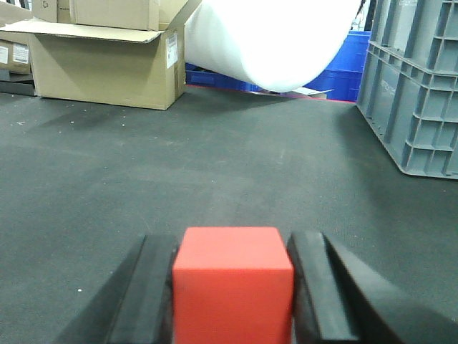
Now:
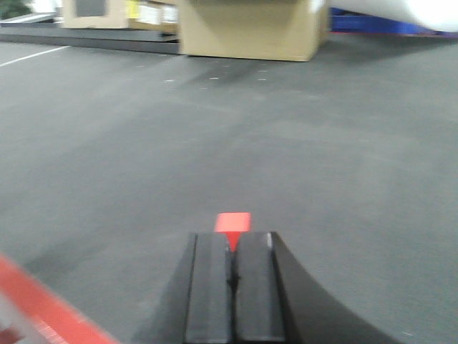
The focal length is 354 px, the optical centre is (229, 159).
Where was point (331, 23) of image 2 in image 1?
[186, 77]
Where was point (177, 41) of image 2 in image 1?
[29, 82]
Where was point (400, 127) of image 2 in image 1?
[241, 169]
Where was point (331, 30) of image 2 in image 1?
[187, 83]
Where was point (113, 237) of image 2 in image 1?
out of view
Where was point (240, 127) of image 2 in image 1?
[99, 171]
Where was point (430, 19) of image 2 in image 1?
[264, 81]
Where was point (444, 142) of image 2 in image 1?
[273, 181]
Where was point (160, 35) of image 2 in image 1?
[9, 74]
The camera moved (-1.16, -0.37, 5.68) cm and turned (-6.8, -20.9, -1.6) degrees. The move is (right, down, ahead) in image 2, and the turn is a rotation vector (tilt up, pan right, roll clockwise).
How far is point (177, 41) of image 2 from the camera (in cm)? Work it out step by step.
Match in image 1: (29, 82)
Lens distortion: small
With the camera's turn undone = (29, 82) rotated by (6.8, 20.9, 1.6) degrees = (175, 45)
Disparity in y = 45 - 41 = 4 px, too small to triangulate
Estimated depth ≈ 130.0 cm
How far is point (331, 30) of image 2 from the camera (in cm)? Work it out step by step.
Match in image 1: (187, 83)
Lens distortion: small
With the camera's turn undone = (187, 83) rotated by (6.8, 20.9, 1.6) degrees = (322, 35)
Disparity in x = 322 - 331 = -9 px, too small to triangulate
Estimated depth ≈ 134.7 cm
